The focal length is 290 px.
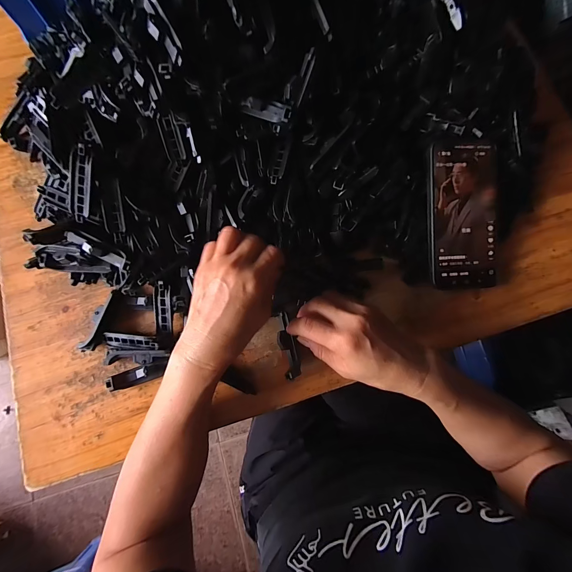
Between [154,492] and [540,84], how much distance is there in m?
0.646

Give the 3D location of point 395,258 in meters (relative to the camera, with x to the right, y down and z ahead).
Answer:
(0.127, -0.032, 0.343)

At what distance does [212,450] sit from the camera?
970 millimetres

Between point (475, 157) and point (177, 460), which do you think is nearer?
point (177, 460)

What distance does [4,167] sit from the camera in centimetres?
36.8

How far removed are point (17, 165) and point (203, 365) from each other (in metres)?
0.373

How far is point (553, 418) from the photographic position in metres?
0.934

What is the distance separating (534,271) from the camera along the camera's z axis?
353 mm

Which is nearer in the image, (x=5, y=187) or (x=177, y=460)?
(x=177, y=460)

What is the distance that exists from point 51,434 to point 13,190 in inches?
11.55

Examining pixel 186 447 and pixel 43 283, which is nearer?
pixel 186 447

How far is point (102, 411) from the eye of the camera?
1.017 ft

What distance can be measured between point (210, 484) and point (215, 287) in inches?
38.00

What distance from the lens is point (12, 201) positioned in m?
0.362

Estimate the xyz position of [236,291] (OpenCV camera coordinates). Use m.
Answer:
(-0.040, 0.004, 0.239)

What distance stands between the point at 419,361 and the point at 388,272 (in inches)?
4.48

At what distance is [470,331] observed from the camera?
0.336m

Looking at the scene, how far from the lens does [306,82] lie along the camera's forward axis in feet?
0.895

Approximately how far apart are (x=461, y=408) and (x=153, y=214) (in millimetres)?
360

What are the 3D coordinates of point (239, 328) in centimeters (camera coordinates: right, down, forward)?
(-3.9, 3.6, 24.5)

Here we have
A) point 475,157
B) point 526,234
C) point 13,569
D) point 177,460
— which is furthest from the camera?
point 13,569

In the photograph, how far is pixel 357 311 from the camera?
0.274 m

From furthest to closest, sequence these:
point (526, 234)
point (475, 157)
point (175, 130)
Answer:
point (526, 234)
point (475, 157)
point (175, 130)
